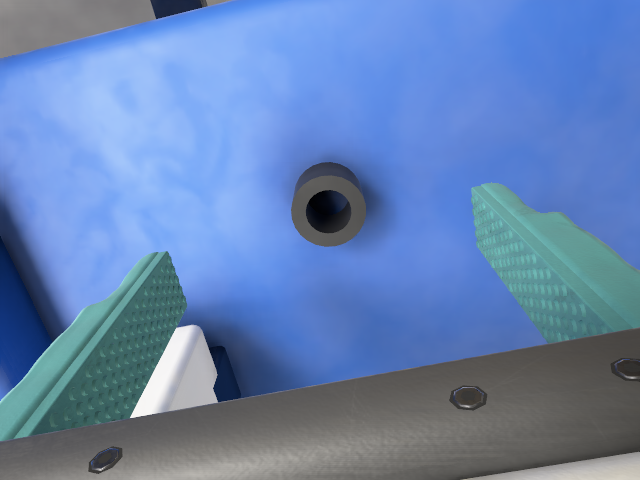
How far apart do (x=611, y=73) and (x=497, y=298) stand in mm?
129

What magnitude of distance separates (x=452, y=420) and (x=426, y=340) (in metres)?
0.245

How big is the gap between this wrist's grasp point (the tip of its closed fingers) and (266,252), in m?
0.099

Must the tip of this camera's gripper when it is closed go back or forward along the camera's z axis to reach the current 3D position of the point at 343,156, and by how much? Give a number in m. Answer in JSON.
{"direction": "forward", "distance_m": 0.074}

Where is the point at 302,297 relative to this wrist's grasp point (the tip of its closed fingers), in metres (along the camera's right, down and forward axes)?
(-0.011, 0.030, 0.105)

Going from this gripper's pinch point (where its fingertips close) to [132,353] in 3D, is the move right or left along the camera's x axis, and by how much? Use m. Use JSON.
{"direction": "left", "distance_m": 0.055}

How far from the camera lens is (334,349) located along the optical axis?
30.3cm

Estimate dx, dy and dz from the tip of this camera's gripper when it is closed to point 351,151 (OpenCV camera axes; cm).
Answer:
(1.5, -4.9, 7.3)

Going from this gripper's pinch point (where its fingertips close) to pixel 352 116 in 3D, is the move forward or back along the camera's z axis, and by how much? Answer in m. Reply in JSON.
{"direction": "forward", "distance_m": 0.066}

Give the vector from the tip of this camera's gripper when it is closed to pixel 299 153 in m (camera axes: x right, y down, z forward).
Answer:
(-0.011, -0.048, 0.074)

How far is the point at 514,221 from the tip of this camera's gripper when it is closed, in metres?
0.070

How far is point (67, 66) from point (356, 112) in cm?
14.2

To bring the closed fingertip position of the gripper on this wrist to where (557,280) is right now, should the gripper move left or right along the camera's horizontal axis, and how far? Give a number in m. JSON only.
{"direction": "right", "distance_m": 0.051}

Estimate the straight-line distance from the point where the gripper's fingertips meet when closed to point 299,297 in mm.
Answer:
109

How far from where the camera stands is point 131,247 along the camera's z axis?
279 mm

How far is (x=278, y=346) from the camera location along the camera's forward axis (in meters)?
0.303

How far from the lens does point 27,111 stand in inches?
9.94

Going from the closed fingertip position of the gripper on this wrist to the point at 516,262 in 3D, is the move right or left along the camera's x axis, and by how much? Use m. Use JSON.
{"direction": "right", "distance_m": 0.052}

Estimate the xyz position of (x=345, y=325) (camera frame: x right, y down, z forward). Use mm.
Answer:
(15, 50, 297)

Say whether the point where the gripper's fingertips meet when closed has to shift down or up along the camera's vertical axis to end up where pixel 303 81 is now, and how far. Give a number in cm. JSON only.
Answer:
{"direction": "up", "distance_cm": 8.1}
